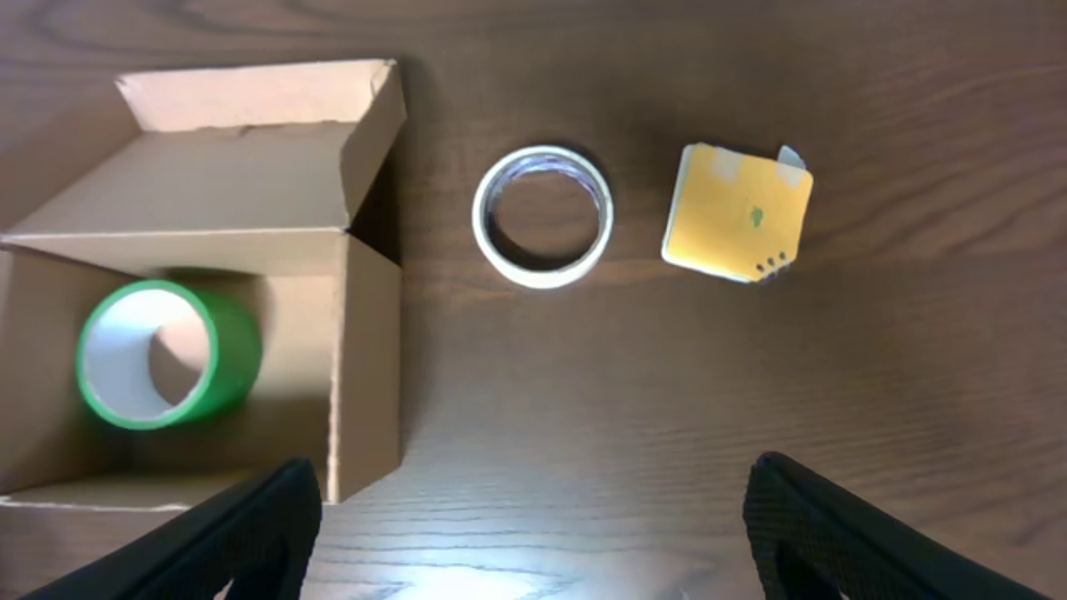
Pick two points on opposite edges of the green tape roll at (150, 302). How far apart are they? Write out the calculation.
Real size ≈ 8.5 cm
Edge pixels: (169, 282), (169, 425)
Size in the image = 425 - 282 = 143 px
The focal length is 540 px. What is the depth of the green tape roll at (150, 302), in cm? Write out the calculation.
Distance from the camera = focal length · real size / size in the image = 540 · 8.5 / 143 = 32.1 cm
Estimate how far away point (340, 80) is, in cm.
35.1
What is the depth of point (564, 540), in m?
0.341
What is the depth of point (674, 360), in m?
0.352
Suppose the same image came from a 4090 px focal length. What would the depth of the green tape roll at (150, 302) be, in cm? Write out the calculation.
Distance from the camera = focal length · real size / size in the image = 4090 · 8.5 / 143 = 243.1 cm
